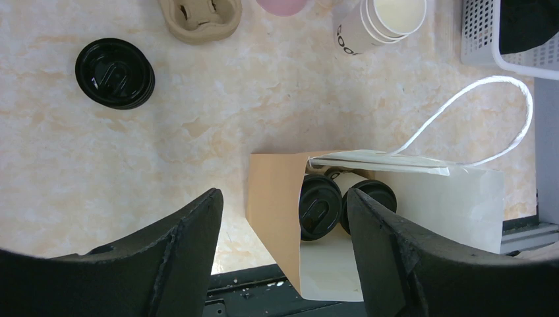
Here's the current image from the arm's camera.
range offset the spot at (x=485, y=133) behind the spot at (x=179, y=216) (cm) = 53.2
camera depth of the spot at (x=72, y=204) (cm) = 41.0
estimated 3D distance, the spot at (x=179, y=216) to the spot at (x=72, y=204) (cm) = 41.1
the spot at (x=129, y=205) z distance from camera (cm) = 43.3
